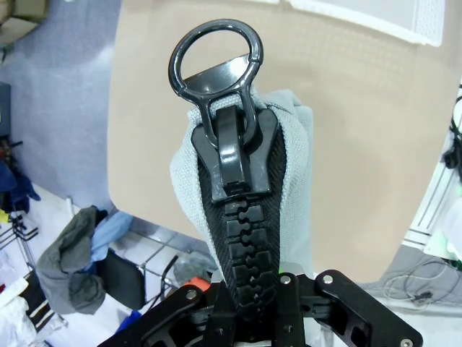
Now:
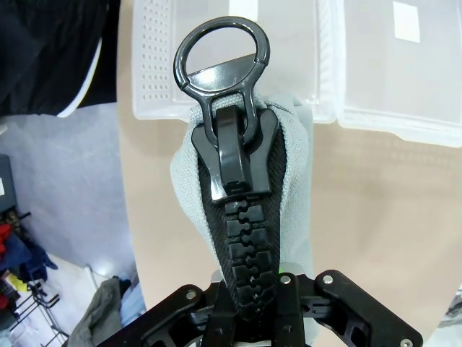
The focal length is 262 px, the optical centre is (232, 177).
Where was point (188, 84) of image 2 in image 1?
moved
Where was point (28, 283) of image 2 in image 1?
[10, 214]
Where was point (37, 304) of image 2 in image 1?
[15, 236]
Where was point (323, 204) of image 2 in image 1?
[275, 81]
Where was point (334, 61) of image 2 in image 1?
out of view
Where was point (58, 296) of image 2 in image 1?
[37, 229]
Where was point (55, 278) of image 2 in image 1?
[37, 210]
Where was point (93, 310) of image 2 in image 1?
[66, 233]
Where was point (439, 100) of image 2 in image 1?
[388, 11]
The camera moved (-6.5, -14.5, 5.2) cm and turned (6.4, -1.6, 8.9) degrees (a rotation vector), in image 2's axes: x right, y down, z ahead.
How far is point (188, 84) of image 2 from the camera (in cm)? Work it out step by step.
Match in image 1: it moved, so can't triangulate
Depth ≈ 10.1 cm
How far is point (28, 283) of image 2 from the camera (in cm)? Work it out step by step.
Match in image 1: (10, 214)
Lens distortion: too large to triangulate
Depth ≈ 217.0 cm
